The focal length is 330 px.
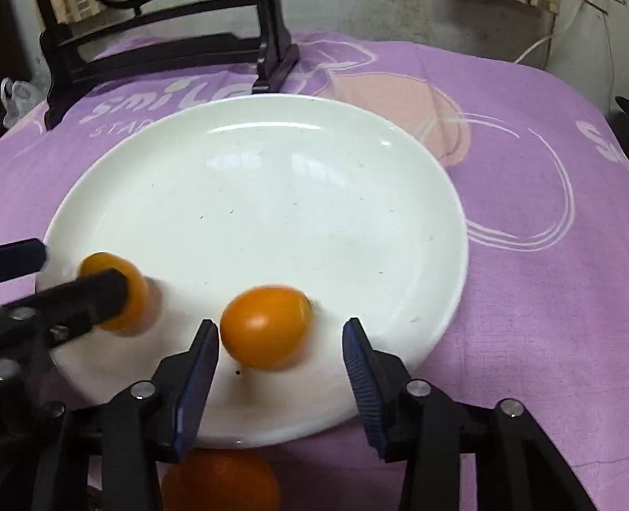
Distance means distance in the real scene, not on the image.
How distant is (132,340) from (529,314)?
0.711ft

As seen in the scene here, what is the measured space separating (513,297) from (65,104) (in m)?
0.581

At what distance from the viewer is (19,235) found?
0.200m

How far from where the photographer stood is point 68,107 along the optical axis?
35.6 centimetres

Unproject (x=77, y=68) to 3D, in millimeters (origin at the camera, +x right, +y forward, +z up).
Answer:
(-363, 345, 294)

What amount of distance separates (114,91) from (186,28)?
0.676 meters

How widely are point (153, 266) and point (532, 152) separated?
12.04 inches

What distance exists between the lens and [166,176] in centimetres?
22.6

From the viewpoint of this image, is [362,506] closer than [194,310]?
Yes

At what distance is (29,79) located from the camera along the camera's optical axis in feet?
3.001

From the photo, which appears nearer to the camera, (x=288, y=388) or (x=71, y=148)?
(x=288, y=388)

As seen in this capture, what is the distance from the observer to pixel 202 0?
0.260 m

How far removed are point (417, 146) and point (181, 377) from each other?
189 millimetres

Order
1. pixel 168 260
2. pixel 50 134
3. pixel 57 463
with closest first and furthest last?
pixel 57 463 → pixel 168 260 → pixel 50 134

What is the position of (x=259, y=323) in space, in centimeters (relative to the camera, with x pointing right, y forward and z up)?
(-2.1, 12.7, -2.7)

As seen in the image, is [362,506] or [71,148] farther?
[71,148]

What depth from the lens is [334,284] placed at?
171 millimetres

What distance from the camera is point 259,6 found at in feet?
0.838

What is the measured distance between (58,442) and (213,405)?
0.085 meters

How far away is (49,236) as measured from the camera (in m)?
0.157

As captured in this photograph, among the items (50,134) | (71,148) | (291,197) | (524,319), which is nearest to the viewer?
(524,319)

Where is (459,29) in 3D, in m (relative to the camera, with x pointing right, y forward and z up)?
(0.429, 0.695, 0.628)

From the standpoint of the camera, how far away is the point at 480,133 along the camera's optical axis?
0.243m
